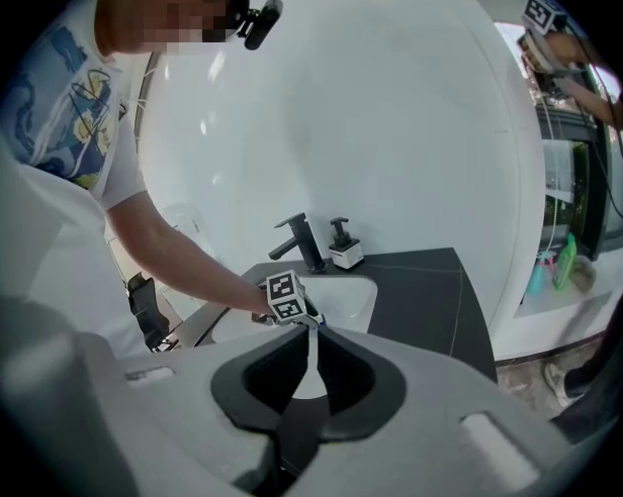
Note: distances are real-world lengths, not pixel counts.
(1) Determine the distance from pixel (409, 295) to pixel (232, 262).
Solution: approx. 93.5 cm
(2) which one is more distant pixel (232, 262) or pixel (395, 210)
Solution: pixel (232, 262)
(3) Measure how far pixel (386, 190) and pixel (275, 316) are from each other.
Solution: approx. 41.3 cm
(4) Figure out whether pixel (409, 295) or pixel (386, 190) is nearer the camera.
Solution: pixel (409, 295)
(5) What's the depth to pixel (286, 225)?
Solution: approx. 55.2 cm
(6) Need depth of pixel (346, 168) from the camera.
Solution: approx. 37.1 cm
(7) Quick one: depth of pixel (275, 316)?
Solution: approx. 33.8 cm
(8) What distance is there between pixel (395, 210) and pixel (286, 225)?
Solution: approx. 36.4 cm
